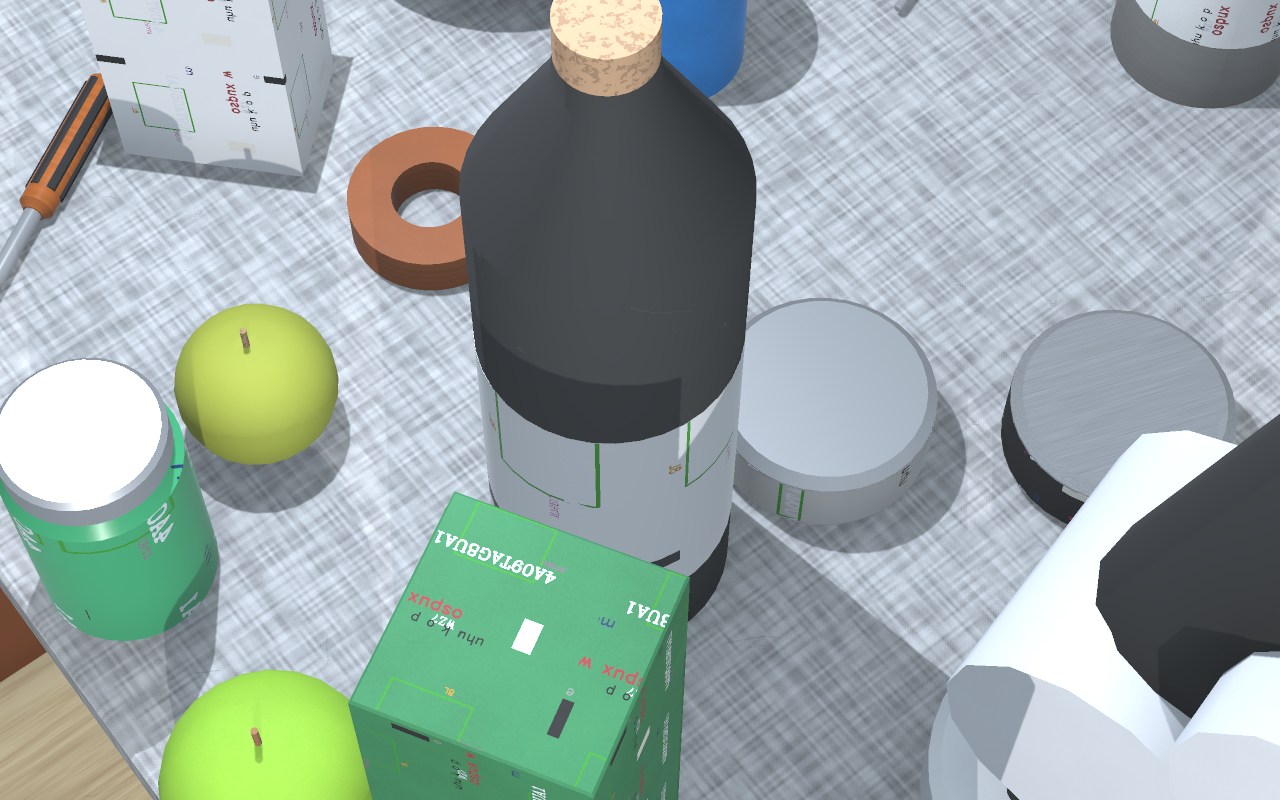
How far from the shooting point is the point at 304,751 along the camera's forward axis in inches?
31.16

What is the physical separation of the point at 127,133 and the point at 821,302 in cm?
29.6

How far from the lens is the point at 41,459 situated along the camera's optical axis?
2.635 feet

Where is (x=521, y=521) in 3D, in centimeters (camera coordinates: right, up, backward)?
(-3.3, -3.4, -66.9)

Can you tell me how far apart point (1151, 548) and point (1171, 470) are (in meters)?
0.064

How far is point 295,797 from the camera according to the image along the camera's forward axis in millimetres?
786

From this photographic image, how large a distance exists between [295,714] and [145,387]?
0.405 feet

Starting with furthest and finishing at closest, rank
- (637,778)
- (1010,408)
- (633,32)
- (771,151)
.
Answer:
(771,151) > (1010,408) > (637,778) > (633,32)

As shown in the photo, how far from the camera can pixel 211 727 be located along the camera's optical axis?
0.797m

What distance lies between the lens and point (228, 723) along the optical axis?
31.33 inches

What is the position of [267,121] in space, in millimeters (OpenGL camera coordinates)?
(-149, 112, -960)

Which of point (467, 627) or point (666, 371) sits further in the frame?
point (666, 371)

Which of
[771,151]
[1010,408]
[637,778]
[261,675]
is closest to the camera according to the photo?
[637,778]

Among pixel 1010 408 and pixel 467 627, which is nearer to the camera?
pixel 467 627

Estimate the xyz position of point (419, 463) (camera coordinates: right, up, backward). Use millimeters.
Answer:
(-85, -25, -924)

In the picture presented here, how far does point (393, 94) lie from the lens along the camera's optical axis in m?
1.013

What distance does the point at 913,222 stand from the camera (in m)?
0.982

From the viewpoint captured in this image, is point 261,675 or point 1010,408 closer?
point 261,675

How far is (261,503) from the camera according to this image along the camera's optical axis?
3.001 feet

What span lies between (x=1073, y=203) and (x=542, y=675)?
42.8 cm

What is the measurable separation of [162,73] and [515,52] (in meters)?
0.159

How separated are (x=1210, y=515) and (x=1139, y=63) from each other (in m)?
0.420

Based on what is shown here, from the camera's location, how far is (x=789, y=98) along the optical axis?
101.3cm
